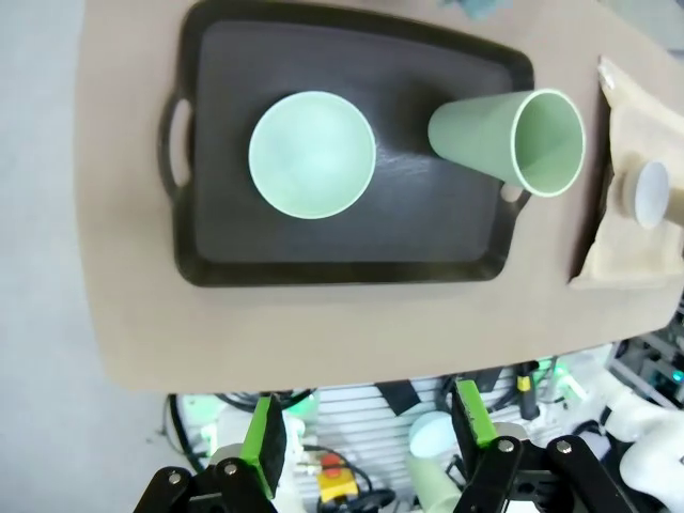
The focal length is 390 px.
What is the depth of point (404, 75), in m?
0.404
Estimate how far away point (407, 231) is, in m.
0.483
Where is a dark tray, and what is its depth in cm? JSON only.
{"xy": [431, 219], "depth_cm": 48.9}
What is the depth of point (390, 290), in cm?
51.2
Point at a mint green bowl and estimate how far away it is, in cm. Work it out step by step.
Pixel: (312, 144)
Edges: (312, 91), (312, 218)
Size in the image = 218 - 91 = 127 px
Real size ≈ 12.6 cm
Distance from the camera = focal length * real size / size in the image = 390 * 12.6 / 127 = 38.7 cm
